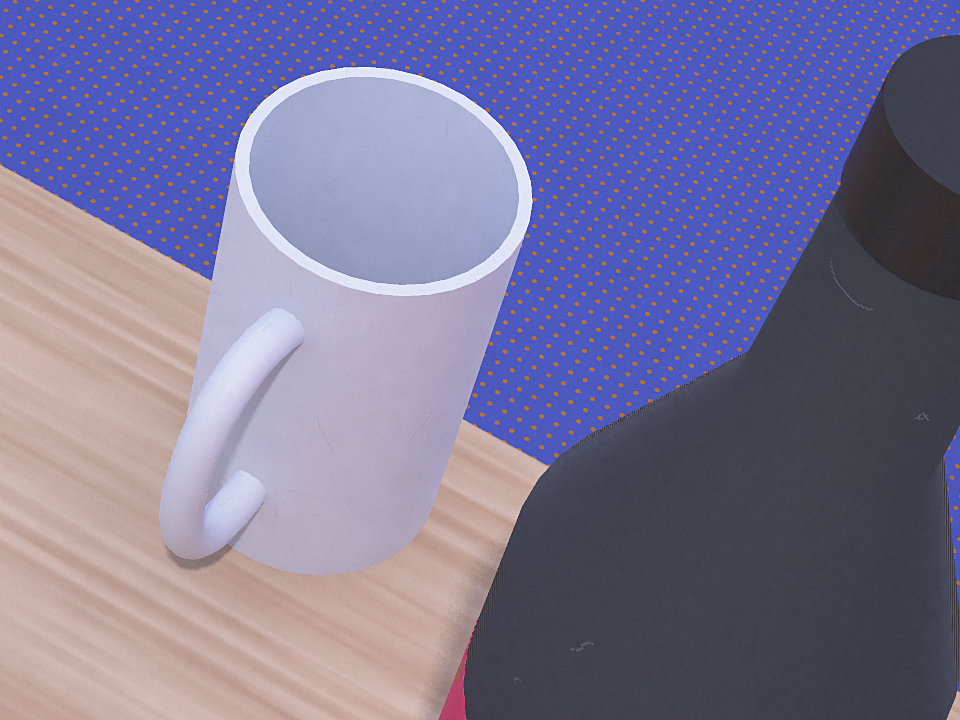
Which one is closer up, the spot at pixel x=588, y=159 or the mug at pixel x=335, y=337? The mug at pixel x=335, y=337.
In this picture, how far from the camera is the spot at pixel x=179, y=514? ~53.2 centimetres.
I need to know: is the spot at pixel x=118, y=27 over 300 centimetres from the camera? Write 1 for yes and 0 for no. 0
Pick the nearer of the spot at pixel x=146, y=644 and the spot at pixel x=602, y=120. The spot at pixel x=146, y=644.
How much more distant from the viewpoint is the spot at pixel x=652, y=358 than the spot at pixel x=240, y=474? ~118.7 centimetres.
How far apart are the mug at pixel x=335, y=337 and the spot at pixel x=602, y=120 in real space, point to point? ~138.9 centimetres.
